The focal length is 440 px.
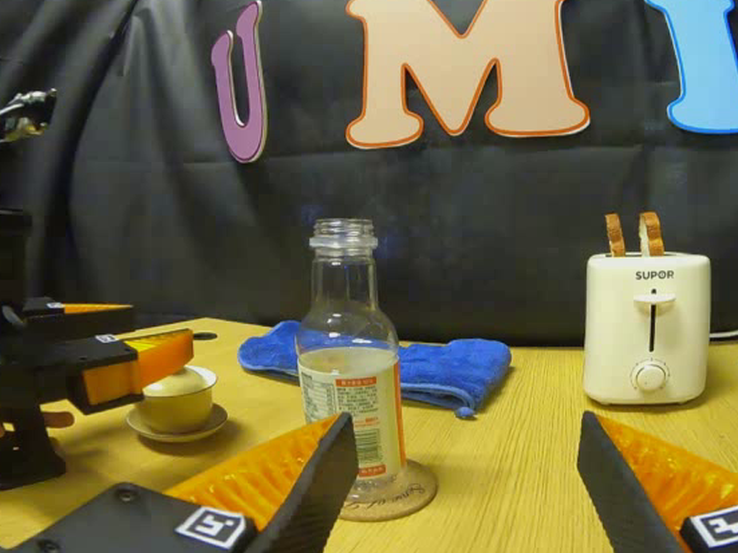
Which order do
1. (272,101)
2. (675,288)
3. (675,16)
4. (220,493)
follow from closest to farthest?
(220,493) → (675,288) → (675,16) → (272,101)

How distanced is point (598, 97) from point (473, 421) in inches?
22.31

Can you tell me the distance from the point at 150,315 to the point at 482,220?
87.1cm

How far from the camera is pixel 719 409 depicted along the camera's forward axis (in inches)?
12.48

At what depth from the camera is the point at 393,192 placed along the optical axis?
70.7 cm

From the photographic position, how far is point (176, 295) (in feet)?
3.16

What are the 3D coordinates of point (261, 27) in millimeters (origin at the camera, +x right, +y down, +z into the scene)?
(-273, -595, 770)

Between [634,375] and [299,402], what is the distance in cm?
37.5

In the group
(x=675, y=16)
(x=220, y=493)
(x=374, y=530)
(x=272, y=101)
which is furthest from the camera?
(x=272, y=101)

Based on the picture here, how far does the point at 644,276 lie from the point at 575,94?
1.275 ft

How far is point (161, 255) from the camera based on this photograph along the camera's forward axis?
0.97 meters

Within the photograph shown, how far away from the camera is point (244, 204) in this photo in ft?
2.74

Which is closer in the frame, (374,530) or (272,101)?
(374,530)

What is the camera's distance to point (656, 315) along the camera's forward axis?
0.35 metres

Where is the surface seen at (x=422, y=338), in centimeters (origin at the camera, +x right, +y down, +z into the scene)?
(9.0, 12.3, 73.4)

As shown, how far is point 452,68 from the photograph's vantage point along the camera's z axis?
62.5 centimetres

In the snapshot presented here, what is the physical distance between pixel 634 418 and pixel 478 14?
29.12 inches

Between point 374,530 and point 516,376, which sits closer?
point 374,530

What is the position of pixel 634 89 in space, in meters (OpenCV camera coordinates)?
(0.404, -0.336, 0.512)

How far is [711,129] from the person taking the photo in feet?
1.52

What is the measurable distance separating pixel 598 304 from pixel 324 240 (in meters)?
0.29

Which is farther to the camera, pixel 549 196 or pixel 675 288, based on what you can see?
pixel 549 196

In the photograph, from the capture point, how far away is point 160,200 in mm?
950
